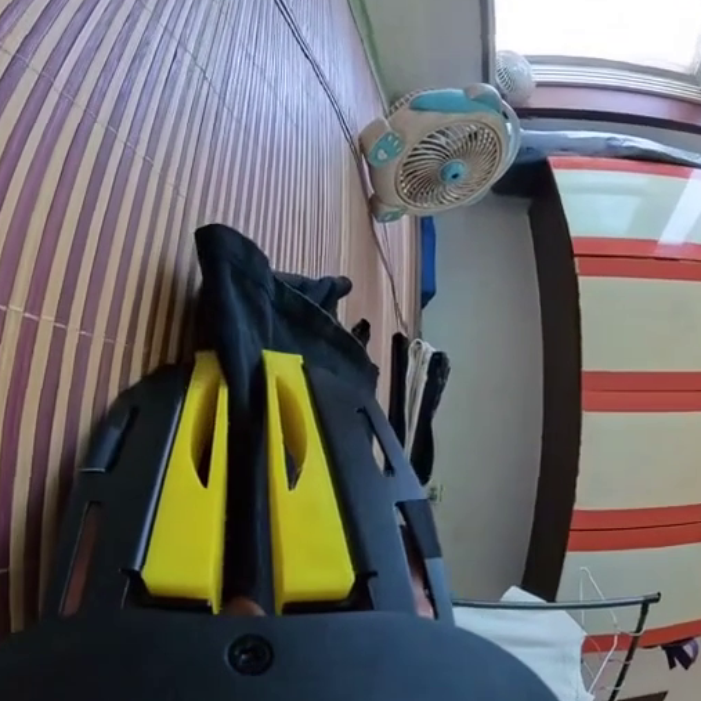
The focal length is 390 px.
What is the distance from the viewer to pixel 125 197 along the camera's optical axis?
155 mm

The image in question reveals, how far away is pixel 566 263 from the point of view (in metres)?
1.898

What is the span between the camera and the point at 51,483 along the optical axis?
4.49 inches

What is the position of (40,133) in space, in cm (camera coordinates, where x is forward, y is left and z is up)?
(10.4, 11.4, 8.8)

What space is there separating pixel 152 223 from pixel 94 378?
0.087m

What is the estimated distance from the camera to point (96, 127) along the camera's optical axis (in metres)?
0.132

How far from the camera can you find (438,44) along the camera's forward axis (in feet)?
5.555

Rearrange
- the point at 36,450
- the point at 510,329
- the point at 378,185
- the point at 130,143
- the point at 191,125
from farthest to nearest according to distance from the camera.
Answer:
the point at 510,329 > the point at 378,185 > the point at 191,125 > the point at 130,143 > the point at 36,450

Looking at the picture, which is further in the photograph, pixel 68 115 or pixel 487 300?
pixel 487 300

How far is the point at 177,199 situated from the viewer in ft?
0.645

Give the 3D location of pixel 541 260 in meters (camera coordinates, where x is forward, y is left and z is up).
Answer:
(2.293, -1.201, 0.536)

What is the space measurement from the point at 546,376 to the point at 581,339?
47.6 cm

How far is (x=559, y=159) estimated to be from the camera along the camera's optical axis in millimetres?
1930

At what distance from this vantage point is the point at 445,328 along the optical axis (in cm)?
243.9

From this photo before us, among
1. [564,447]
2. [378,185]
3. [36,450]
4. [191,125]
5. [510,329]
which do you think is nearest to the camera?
[36,450]

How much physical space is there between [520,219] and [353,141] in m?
2.160

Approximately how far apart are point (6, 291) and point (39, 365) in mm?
31

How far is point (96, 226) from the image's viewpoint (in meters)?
0.138

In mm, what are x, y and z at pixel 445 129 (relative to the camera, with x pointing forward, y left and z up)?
(790, -235, 478)

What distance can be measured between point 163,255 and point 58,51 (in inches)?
4.59

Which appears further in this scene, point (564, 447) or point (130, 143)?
point (564, 447)

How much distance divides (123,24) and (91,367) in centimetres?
18.6

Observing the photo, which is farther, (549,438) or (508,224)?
(508,224)
